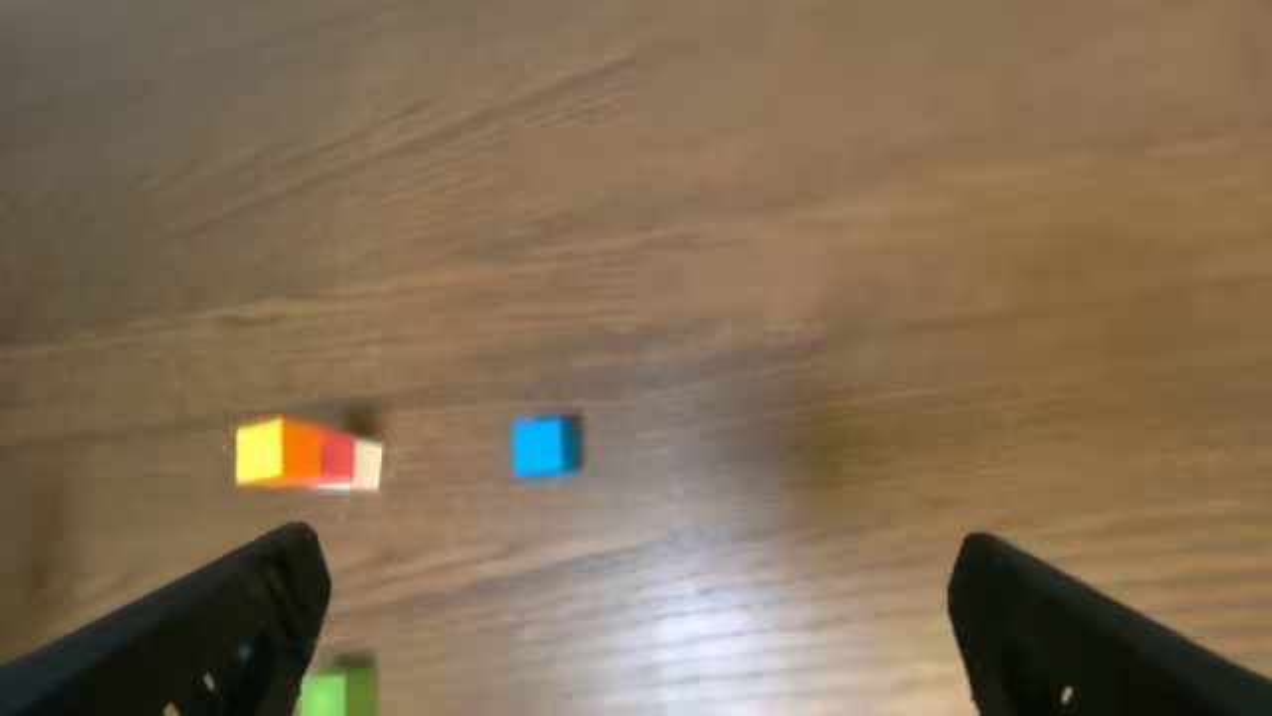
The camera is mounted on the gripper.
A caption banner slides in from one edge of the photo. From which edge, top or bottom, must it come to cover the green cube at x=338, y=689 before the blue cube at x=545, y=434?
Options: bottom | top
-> bottom
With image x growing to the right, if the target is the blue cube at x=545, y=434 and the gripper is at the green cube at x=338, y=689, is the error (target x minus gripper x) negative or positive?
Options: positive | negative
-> positive
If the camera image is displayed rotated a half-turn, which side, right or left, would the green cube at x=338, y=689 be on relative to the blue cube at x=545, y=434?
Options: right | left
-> right
